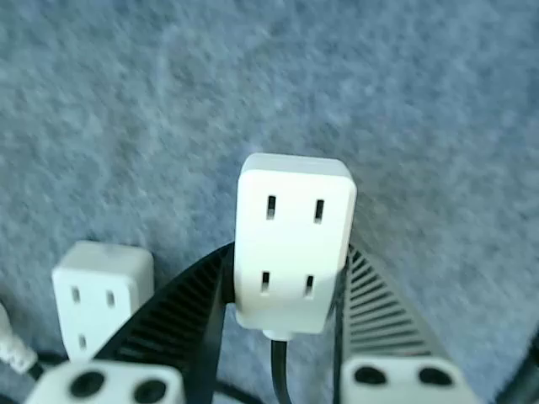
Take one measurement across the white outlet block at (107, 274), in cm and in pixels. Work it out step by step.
Real size ≈ 4.1 cm
Edge pixels: (59, 325), (134, 247)
Apparent size = √((134 − 59)² + (325 − 247)²) = 108 px
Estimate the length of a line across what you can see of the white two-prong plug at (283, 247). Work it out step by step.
Real size ≈ 3.2 cm
Edge pixels: (235, 243), (345, 253)
Apparent size = √((345 − 235)² + (253 − 243)²) = 110 px
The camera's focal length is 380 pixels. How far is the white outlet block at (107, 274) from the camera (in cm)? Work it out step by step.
Depth = focal length × real size / apparent size = 380 × 4.1 / 108 = 14.4 cm
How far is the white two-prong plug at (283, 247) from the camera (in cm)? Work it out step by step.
Depth = focal length × real size / apparent size = 380 × 3.2 / 110 = 11.1 cm
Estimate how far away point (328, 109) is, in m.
0.13
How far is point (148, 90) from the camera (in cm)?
13.0
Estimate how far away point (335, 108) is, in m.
0.13
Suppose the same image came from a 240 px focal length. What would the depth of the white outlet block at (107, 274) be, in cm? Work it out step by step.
Depth = focal length × real size / apparent size = 240 × 4.1 / 108 = 9.1 cm
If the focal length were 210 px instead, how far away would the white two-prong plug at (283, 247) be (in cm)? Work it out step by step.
Depth = focal length × real size / apparent size = 210 × 3.2 / 110 = 6.1 cm
